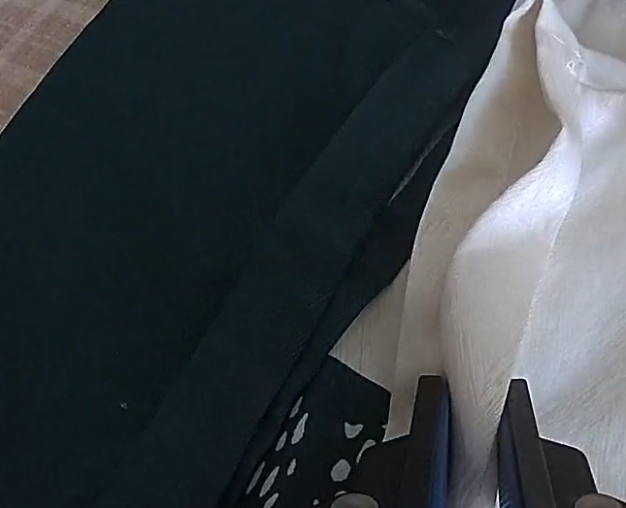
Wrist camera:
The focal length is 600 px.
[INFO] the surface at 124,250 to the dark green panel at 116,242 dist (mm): 4
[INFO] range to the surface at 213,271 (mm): 154
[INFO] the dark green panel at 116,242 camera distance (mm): 165
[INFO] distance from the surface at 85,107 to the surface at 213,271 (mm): 87
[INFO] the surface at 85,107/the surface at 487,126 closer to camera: surface at 487,126
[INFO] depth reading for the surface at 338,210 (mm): 154
